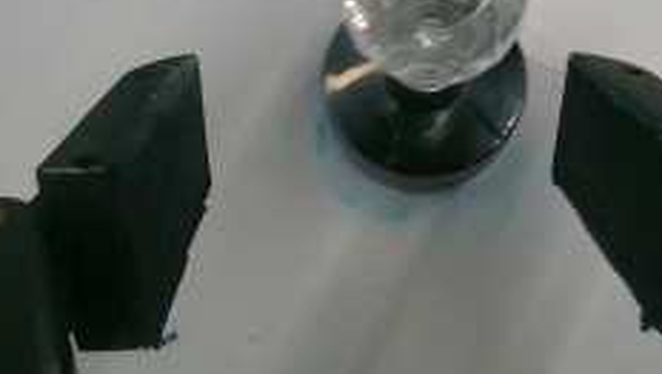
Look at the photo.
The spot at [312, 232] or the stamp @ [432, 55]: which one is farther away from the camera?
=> The spot at [312, 232].
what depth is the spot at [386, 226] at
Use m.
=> 0.172 m.
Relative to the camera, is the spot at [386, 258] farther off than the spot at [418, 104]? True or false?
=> True.
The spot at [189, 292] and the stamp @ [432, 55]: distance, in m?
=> 0.098 m.
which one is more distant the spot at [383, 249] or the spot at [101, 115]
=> The spot at [383, 249].
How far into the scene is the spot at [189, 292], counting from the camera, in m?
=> 0.174 m.
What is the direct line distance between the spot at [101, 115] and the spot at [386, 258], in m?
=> 0.099 m.
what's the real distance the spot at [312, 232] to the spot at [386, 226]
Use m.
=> 0.021 m.
